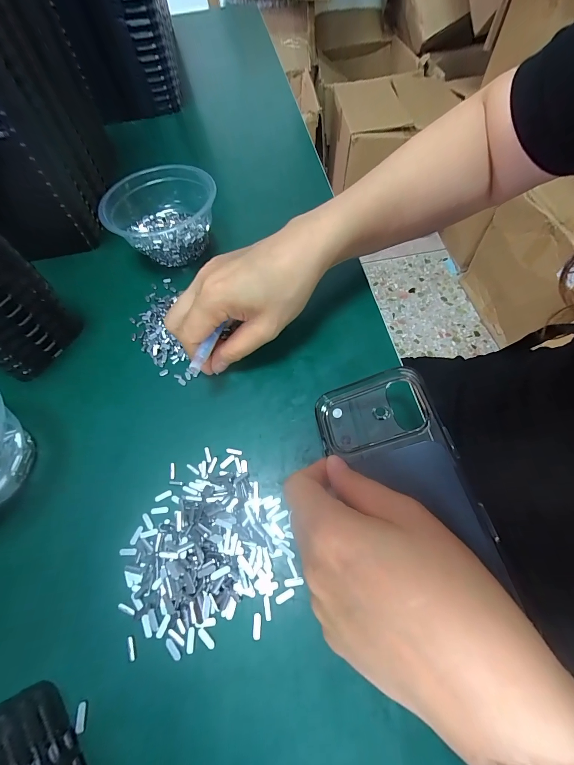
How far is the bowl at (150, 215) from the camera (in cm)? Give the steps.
Edges: (98, 215), (212, 215)
Real size ≈ 12.0 cm
Size in the image = 212 - 98 = 114 px
Focal length ≈ 300 px
Distance = focal length * real size / size in the image = 300 * 12.0 / 114 = 31.6 cm
